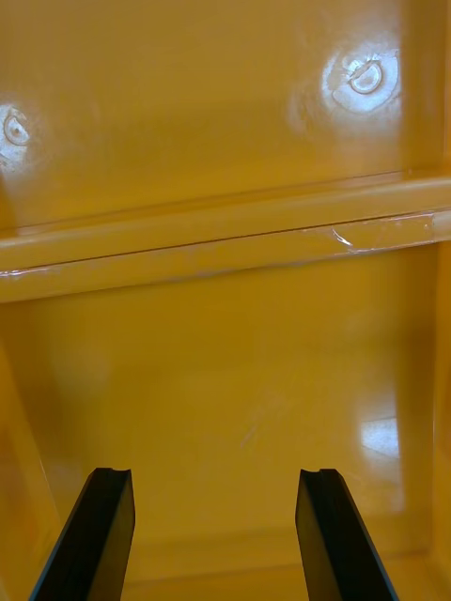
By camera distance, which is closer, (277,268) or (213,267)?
(213,267)

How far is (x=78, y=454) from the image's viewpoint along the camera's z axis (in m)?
0.282

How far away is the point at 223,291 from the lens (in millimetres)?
250

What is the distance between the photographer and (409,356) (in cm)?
26.5

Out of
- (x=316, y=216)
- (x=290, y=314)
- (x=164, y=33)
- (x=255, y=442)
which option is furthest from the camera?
(x=255, y=442)

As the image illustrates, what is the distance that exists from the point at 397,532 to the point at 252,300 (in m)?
0.240

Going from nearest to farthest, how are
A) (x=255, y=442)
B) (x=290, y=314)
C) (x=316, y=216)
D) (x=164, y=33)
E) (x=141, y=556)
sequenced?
(x=316, y=216) → (x=164, y=33) → (x=290, y=314) → (x=255, y=442) → (x=141, y=556)

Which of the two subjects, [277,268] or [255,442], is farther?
[255,442]

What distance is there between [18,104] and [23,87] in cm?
1.0

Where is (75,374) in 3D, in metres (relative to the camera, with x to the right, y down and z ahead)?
(-0.101, 0.053, 0.264)

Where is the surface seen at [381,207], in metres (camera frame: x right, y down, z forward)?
(0.077, -0.044, 0.174)

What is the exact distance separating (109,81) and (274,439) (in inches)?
10.46

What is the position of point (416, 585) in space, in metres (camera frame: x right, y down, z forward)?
(0.160, 0.229, 0.295)

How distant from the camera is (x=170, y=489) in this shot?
0.958ft

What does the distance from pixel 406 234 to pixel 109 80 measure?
0.608 feet

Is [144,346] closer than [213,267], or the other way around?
[213,267]

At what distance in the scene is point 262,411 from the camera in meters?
0.274

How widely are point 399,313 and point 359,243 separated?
0.104 metres

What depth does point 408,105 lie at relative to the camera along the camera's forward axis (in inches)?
8.68

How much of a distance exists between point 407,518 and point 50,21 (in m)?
0.432

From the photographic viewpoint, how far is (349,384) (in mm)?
269

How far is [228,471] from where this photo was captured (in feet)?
0.945

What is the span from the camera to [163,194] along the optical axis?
23.3 centimetres
